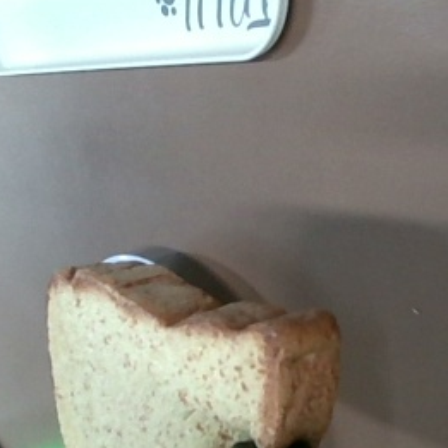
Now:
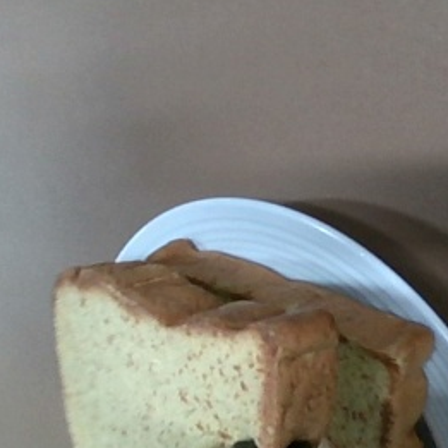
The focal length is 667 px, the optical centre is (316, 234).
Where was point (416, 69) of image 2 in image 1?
[229, 191]
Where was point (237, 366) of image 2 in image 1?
moved
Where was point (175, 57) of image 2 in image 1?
[121, 153]
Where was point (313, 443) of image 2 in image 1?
on the gripper
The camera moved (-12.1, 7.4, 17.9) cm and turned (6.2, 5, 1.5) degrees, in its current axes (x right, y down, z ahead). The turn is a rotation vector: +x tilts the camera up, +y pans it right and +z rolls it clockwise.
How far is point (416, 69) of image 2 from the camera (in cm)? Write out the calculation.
Same point in image 1: (229, 191)
Lens distortion: small
Corrected for the turn = (229, 191) rotated by (-6.2, -5, -1.5) degrees = (169, 266)
Disparity in x = 169 − 416 = -247 px
Pixels from centre = 169 − 316 = -147 px
Depth = (focal length × move right − pixels from centre × move ahead) / disparity = (667 × (-12.1) − (-147) × 17.9) / (-247) = (-8070.7 − (-2631.3)) / (-247) = -5439.4 / (-247) = 22.0 cm
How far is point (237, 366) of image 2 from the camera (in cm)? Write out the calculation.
Same point in image 1: it moved, so can't triangulate
Depth by eye ≈ 15.7 cm
